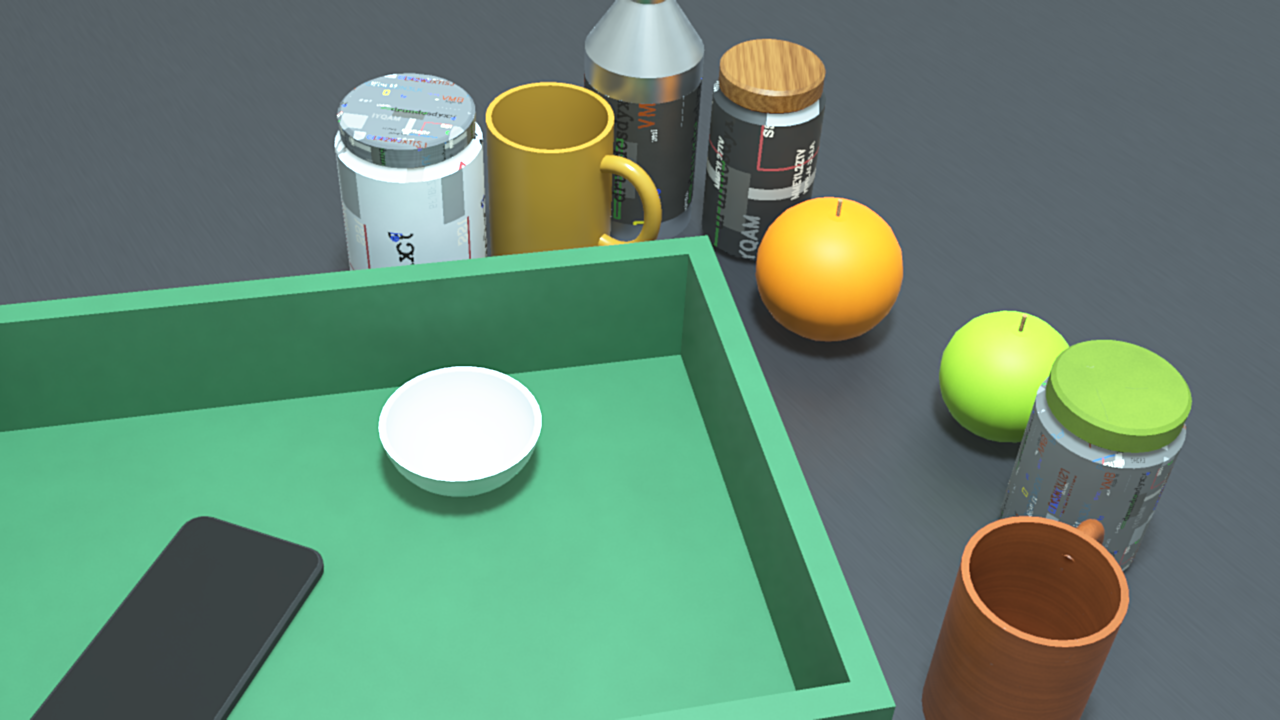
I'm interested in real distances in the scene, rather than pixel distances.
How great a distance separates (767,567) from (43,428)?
0.380 m

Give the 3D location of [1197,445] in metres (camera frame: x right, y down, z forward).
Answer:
(0.300, 0.046, 0.772)

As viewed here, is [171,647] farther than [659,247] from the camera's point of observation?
No

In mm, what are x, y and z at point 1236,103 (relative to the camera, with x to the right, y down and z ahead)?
(429, -184, 1031)

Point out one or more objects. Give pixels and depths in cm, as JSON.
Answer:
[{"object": "jar", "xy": [761, 141], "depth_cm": 81.0}]

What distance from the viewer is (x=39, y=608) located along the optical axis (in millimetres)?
659

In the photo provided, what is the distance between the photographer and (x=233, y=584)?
663mm

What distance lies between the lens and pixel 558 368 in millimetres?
792

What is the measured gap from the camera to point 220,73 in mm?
1006

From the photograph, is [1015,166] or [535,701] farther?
[1015,166]

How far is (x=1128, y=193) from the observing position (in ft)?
3.094

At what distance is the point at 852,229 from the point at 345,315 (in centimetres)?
27.4

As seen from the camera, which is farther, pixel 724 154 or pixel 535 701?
pixel 724 154

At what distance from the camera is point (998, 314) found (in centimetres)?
75.2

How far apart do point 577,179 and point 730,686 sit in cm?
29.9

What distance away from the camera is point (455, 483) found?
0.687m

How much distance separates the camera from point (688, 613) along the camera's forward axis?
2.204 ft

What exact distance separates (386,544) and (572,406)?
0.432ft
